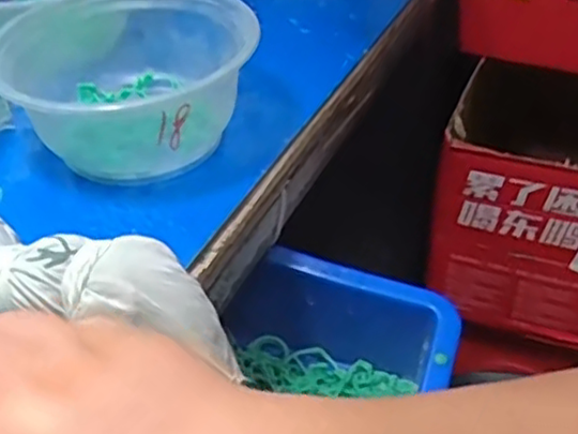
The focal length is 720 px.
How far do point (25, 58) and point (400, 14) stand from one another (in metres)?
0.27

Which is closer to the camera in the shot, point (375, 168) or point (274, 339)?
point (274, 339)

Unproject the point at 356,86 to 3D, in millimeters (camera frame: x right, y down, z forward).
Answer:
(43, -83, 461)

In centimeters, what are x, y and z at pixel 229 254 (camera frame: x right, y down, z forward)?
(-2.9, 1.8, 35.1)

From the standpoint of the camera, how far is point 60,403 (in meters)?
0.20

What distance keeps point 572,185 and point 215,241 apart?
0.31 m

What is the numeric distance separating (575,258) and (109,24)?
38.8 centimetres

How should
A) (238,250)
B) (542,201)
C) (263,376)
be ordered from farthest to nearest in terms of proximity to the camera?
(542,201) → (263,376) → (238,250)

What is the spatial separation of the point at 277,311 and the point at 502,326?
0.28 metres

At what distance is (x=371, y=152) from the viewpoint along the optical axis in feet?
2.04

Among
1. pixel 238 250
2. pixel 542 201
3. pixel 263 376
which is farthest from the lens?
pixel 542 201

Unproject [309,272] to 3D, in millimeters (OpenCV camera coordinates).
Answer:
(12, 32, 409)

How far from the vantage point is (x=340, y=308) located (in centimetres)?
41.9

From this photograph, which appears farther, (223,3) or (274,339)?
(274,339)

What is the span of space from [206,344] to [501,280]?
0.40 m

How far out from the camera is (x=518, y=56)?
2.085 feet

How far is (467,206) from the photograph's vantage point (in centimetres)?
57.8

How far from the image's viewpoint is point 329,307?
422mm

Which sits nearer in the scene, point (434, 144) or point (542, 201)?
point (542, 201)

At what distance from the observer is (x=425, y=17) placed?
0.59 metres

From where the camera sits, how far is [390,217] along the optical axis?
0.65 meters

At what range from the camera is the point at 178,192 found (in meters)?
0.36

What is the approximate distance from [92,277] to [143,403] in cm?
7.0
